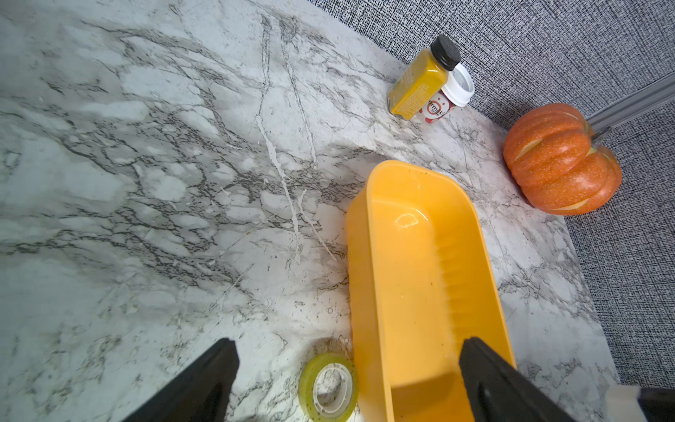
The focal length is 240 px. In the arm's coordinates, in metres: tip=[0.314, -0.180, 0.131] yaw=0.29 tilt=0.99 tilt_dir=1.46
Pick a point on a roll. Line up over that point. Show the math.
Roll: at (329, 387)
Spot straight below the gripper: (269, 336)
Offset right in the picture ≈ 0.054 m
Offset up in the picture ≈ -0.037 m
Picture right, in the arm's axes = (cos(yaw), sin(yaw)) = (cos(0.29), sin(0.29)) = (0.958, 0.286)
Picture up, in the arm's axes = (-sin(yaw), cos(yaw)) = (-0.286, 0.958)
Move = offset right × picture right + offset up × picture up = 0.054 × (0.958, 0.286) + (-0.037) × (-0.286, 0.958) = (0.062, -0.020) m
New position = tip + move = (0.314, -0.180) + (0.062, -0.020) = (0.376, -0.200) m
Distance to move = √(0.062² + (-0.020)²) = 0.065 m
Lined up before moving (within 0.02 m)? 0.065 ≥ 0.02, so no
